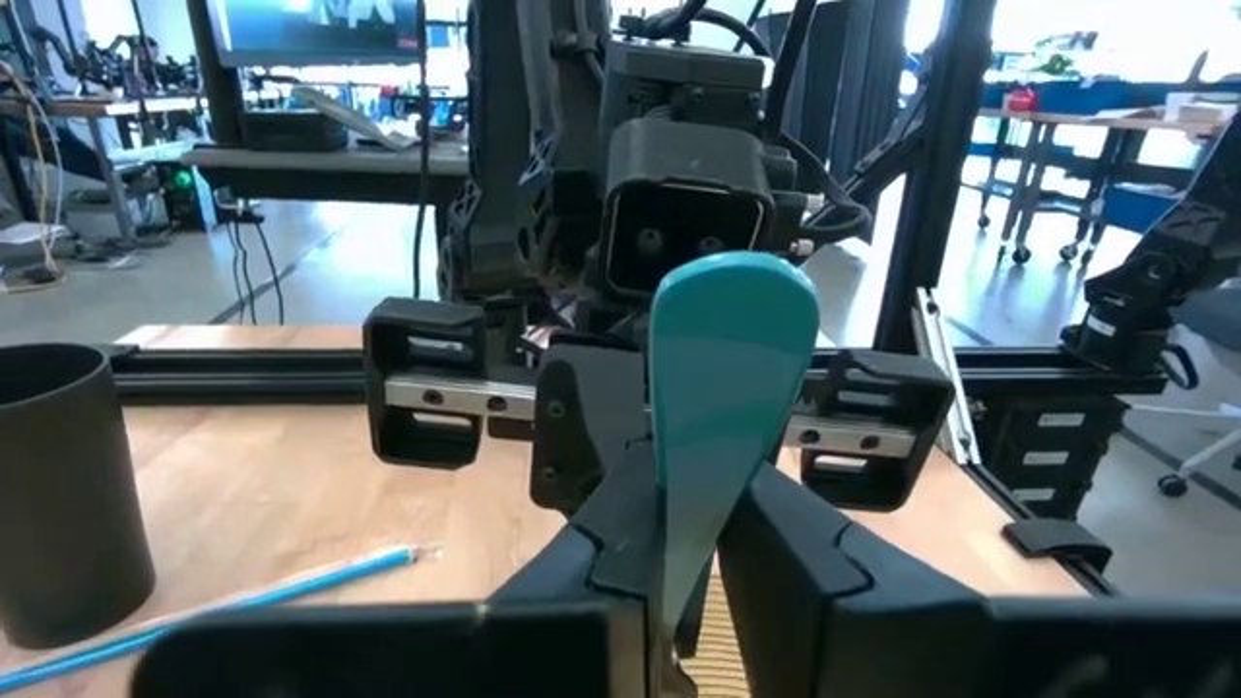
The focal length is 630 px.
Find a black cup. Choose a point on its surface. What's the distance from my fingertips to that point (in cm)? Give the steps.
Where the fingertips would meet: at (684, 465), depth ≈ 11.0 cm
Black cup: at (74, 553), depth ≈ 28.8 cm
Ahead = object depth - fingertip depth = 28.8 - 11.0 = 17.8 cm
Right of the fingertips ≈ -26.5 cm
Down from the fingertips ≈ 7.3 cm
Straight-line distance = √(ahead² + right² + down²) = √(17.8² + (-26.5)² + 7.3²) = 32.7 cm
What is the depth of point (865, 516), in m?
0.416
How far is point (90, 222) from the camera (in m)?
3.849
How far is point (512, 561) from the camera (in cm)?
36.4
